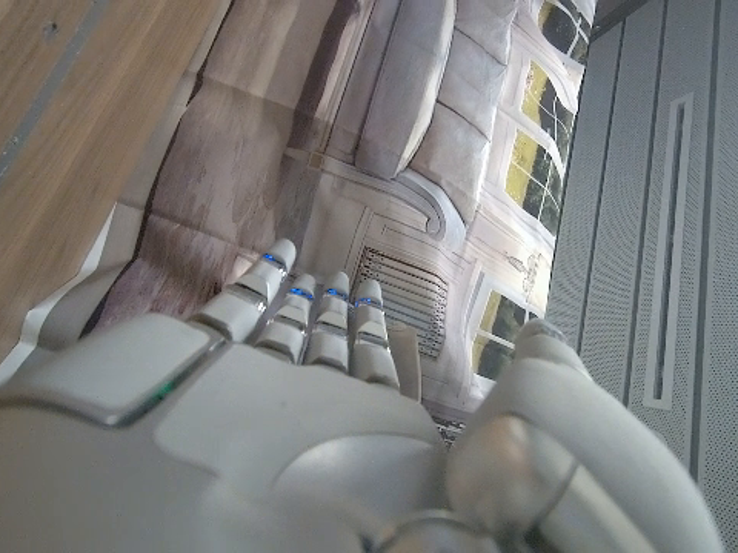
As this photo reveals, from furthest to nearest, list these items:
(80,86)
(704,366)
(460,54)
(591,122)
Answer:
(591,122) > (704,366) > (460,54) > (80,86)

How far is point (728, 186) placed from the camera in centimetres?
116.2

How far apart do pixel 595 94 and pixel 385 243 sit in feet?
6.308

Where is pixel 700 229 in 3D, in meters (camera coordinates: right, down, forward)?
(1.176, -0.153, 1.181)

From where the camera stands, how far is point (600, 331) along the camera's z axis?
4.377 ft

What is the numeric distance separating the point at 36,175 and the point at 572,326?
1.648 metres

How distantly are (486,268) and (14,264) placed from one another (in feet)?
2.267

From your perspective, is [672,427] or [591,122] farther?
[591,122]

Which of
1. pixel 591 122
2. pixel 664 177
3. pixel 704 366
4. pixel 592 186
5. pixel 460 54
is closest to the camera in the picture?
pixel 460 54

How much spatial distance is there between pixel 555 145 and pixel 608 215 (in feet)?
2.987

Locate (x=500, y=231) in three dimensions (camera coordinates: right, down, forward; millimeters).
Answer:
(277, -87, 712)

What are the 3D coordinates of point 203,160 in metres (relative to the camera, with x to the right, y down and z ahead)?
(-0.270, -0.175, 0.572)

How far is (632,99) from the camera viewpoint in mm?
1624

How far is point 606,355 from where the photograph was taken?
1.280 m

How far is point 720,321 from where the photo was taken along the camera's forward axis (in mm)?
1039

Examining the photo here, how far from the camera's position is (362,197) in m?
0.603

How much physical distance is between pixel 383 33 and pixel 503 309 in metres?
0.564

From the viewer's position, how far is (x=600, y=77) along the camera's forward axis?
6.059 feet

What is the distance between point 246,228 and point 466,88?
0.518 metres

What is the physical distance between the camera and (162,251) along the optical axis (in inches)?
21.51

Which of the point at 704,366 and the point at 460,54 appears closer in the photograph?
the point at 460,54

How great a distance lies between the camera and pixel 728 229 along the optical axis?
1.114m

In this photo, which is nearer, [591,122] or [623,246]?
[623,246]
